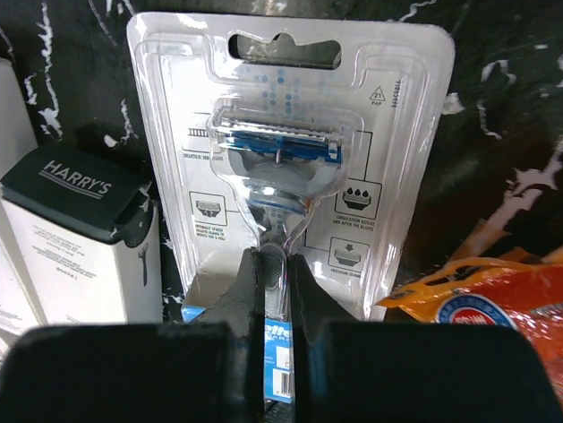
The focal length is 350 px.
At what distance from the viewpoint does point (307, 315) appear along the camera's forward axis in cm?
8.0

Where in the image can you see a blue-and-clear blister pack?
(289,148)

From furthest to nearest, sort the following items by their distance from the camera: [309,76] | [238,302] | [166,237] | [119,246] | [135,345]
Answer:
[166,237] > [119,246] > [309,76] > [238,302] > [135,345]

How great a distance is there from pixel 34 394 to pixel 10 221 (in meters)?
0.155

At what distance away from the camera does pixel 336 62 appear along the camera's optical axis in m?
0.107

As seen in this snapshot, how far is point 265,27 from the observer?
108mm

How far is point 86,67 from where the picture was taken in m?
0.138

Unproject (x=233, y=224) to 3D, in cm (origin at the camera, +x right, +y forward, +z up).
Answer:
(-2.1, 15.4, -0.6)

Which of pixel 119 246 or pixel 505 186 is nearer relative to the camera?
pixel 505 186

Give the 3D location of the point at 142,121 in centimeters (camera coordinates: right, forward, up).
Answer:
(-5.7, 14.4, 3.7)

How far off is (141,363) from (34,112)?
173mm

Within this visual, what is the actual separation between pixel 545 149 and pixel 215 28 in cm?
10.8

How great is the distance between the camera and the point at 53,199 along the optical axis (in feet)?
0.455

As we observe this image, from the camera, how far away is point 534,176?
0.108 metres

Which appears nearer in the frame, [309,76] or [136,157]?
[309,76]

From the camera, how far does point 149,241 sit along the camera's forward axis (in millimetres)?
163

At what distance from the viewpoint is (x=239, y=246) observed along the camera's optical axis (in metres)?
0.161

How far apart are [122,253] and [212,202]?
0.042m
